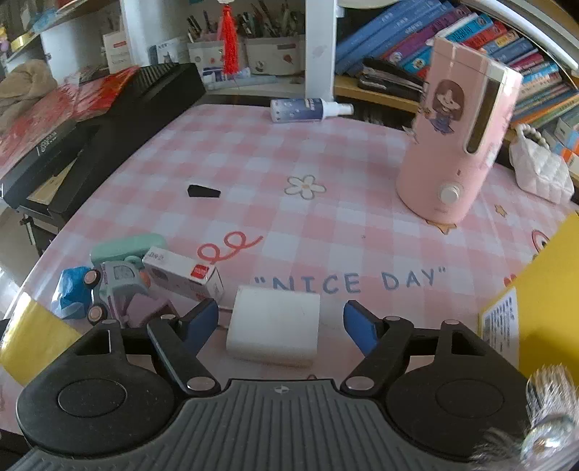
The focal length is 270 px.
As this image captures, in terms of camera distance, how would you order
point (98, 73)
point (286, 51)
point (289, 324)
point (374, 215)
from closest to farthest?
point (289, 324), point (374, 215), point (286, 51), point (98, 73)

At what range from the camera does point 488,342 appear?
13.9 cm

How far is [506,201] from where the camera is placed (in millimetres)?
257

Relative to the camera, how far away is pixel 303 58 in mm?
473

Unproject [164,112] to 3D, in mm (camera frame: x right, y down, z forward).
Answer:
(-181, -202, 363)

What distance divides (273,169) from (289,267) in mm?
126

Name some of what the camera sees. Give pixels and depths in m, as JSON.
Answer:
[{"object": "white block", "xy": [275, 330], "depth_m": 0.145}, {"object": "pink dispenser", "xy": [456, 138], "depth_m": 0.165}, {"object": "toy car", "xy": [116, 286], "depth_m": 0.147}, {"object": "small white box", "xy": [185, 277], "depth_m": 0.163}]

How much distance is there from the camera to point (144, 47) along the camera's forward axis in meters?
0.442

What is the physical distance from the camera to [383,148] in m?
0.314

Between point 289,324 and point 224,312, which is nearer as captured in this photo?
point 289,324

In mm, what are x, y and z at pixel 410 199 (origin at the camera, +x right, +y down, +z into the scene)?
(125, -40, 236)

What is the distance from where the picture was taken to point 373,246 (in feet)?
0.705

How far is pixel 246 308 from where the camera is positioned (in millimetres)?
153

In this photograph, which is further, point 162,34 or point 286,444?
point 162,34

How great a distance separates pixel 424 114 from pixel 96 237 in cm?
32.3

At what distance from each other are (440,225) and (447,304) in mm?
87

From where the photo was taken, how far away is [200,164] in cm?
29.3

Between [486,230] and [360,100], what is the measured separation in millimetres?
271
